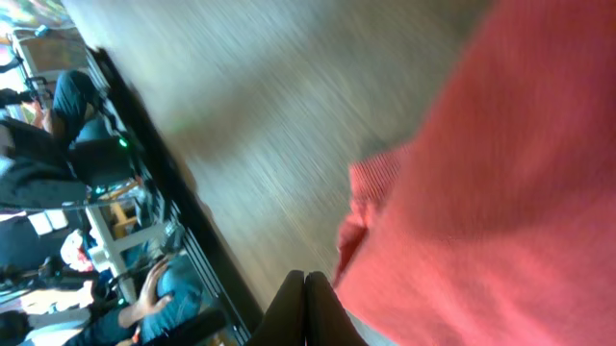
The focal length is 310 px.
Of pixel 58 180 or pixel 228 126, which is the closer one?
pixel 228 126

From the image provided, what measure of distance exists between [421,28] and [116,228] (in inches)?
59.00

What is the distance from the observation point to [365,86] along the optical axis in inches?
5.81

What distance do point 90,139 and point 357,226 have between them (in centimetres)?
38.0

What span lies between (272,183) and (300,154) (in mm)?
44

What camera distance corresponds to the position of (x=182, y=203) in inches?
14.86

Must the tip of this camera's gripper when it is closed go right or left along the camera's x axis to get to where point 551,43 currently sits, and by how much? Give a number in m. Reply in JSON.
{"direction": "right", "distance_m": 0.066}

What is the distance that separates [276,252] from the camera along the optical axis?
258 mm

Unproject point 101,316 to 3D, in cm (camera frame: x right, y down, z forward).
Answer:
(-72.0, 51.2, 109.2)

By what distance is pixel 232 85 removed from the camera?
0.235 metres

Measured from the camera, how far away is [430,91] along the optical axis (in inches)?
4.92

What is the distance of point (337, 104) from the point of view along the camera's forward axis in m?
0.164

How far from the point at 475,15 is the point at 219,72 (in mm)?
187

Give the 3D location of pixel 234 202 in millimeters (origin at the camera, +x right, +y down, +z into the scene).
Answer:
(-66, 28, 292)

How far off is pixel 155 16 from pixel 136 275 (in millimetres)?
1232

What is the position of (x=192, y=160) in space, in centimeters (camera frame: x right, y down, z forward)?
(-12.2, -1.3, 33.8)

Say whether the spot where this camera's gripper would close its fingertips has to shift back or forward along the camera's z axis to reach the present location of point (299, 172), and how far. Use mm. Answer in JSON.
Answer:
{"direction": "forward", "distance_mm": 109}

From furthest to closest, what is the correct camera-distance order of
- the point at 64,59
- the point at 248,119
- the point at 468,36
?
the point at 64,59 → the point at 248,119 → the point at 468,36

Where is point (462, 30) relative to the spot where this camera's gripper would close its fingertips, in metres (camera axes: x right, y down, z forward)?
(0.056, -0.085, 0.016)

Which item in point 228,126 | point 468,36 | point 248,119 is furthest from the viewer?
point 228,126

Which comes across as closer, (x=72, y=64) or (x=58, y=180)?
(x=58, y=180)

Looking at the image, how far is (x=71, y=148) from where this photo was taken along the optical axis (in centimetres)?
37.4

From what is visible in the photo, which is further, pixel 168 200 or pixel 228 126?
pixel 168 200

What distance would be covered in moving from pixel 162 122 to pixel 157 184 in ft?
0.249

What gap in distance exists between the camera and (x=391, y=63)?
0.134 meters

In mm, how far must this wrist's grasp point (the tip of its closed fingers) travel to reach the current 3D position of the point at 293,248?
145

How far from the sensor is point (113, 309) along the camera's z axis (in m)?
1.106
